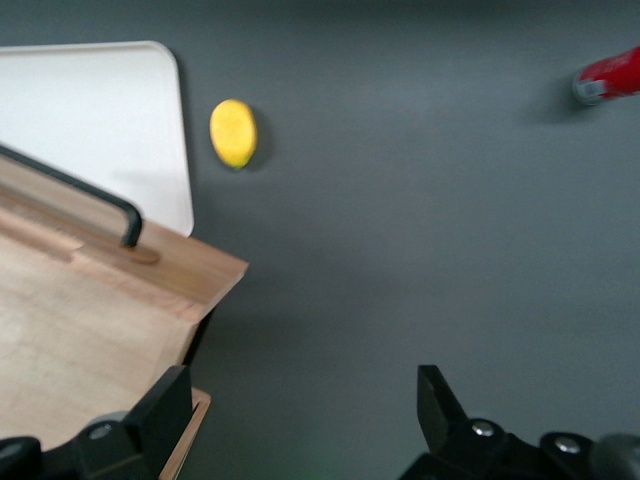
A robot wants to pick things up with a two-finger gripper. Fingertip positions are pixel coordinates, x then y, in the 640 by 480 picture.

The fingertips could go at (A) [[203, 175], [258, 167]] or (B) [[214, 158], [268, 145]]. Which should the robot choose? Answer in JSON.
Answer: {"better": "B", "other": "slips"}

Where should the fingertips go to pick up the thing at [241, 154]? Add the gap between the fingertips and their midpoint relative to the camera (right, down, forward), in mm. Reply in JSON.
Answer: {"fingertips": [[209, 137], [264, 133]], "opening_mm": 75, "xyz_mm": [-118, -141, 517]}

